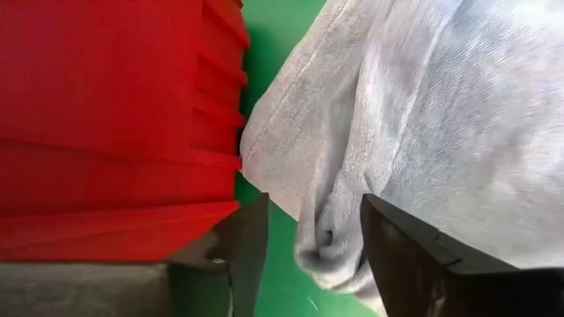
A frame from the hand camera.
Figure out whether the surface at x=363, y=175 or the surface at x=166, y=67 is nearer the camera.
the surface at x=166, y=67

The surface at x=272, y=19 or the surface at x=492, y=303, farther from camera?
the surface at x=272, y=19

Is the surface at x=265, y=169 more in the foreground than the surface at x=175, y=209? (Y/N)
N

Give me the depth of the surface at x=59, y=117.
0.100 m

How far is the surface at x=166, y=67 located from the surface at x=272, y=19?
0.134 m

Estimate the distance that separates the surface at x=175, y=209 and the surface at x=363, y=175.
0.111 m

